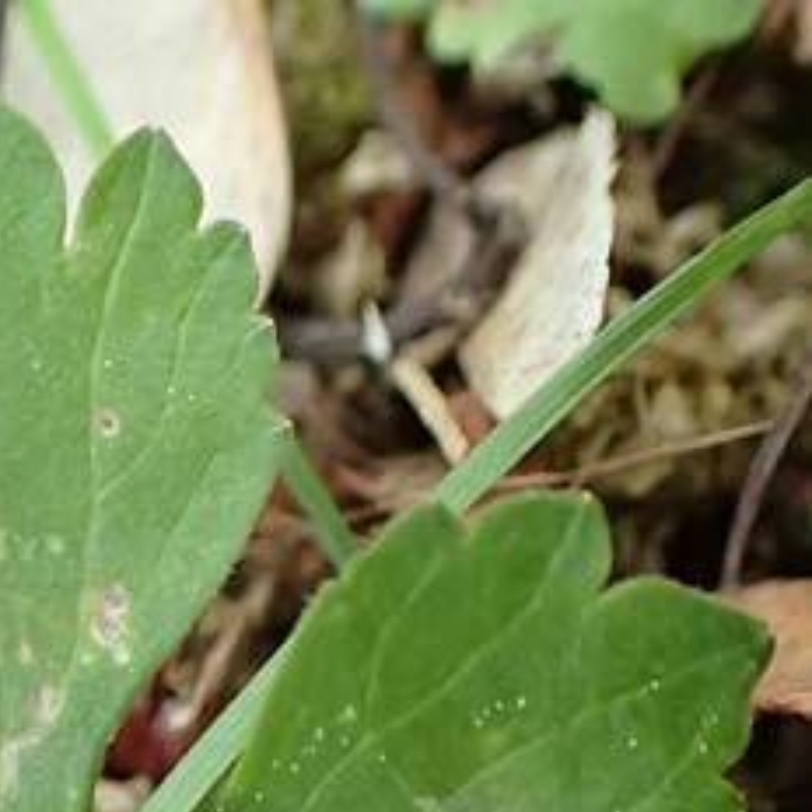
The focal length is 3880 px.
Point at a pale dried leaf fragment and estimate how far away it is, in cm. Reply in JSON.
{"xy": [547, 260], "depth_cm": 16.7}
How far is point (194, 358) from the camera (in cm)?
13.9
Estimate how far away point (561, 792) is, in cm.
13.6
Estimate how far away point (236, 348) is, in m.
0.139
